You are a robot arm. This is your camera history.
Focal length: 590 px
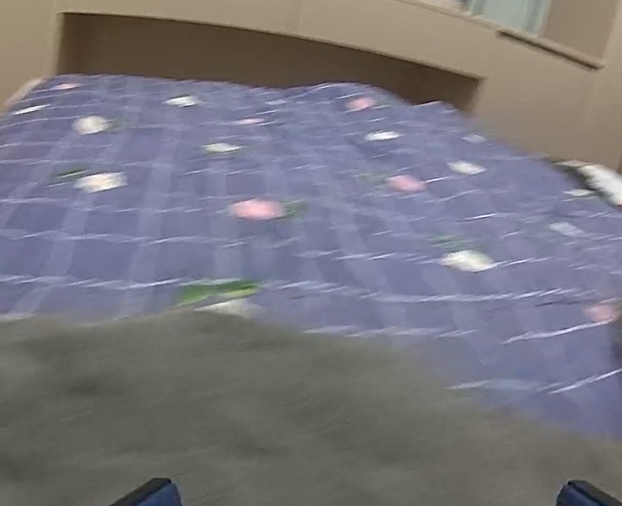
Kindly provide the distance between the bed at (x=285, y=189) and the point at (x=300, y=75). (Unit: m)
That's roughly 1.319 m.

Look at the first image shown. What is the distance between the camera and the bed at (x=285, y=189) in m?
About 0.644 m.

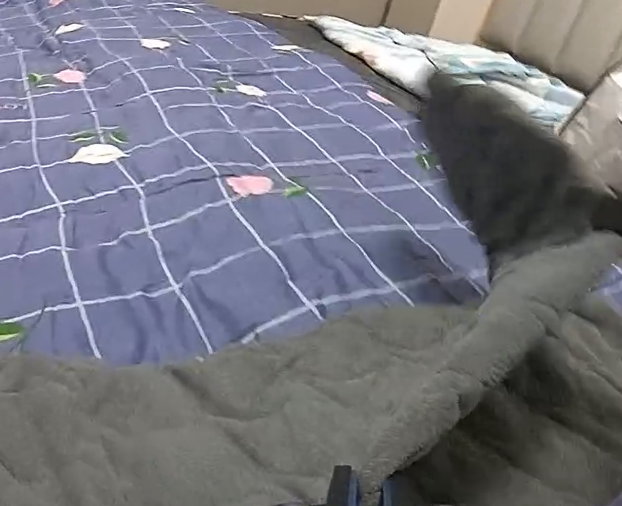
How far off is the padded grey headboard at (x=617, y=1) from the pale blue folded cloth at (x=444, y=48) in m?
Close to 0.618 m.

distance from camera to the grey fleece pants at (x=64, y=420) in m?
That's 0.228 m.

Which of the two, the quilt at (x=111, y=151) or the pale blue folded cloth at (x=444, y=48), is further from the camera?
The pale blue folded cloth sits farther back.

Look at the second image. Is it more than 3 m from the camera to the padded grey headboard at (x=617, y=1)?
no

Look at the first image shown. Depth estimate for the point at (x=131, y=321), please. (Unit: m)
About 0.255 m from the camera.

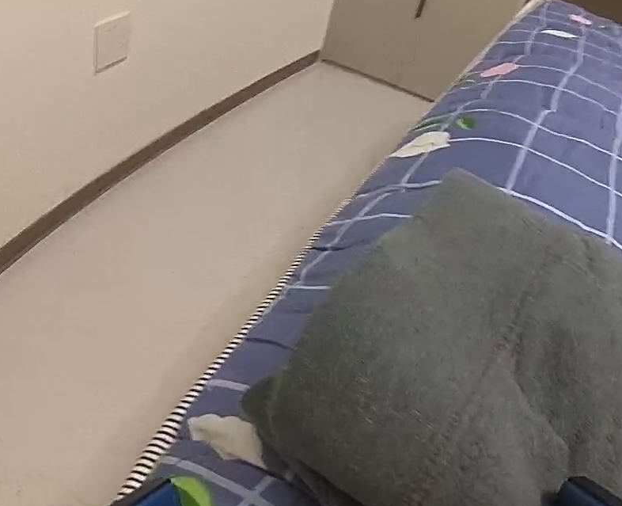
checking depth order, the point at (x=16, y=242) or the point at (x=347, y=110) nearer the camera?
The closer one is the point at (x=16, y=242).

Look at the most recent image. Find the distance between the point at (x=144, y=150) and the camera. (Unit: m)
I'd estimate 1.191 m.

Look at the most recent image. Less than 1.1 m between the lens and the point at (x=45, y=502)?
yes

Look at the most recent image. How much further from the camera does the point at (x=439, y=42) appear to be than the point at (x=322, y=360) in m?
Around 1.462 m, I think.

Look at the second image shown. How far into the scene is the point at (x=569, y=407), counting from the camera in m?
Looks like 0.281 m.

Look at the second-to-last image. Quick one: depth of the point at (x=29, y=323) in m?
Close to 0.291 m.

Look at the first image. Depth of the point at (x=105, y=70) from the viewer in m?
The camera is 1.800 m from the point at (x=105, y=70).

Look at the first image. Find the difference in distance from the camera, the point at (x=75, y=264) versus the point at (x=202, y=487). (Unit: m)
By about 0.214 m.

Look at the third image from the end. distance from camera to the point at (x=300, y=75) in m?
1.860 m from the camera.

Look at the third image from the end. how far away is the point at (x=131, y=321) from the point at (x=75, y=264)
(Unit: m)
About 0.181 m, straight-line.

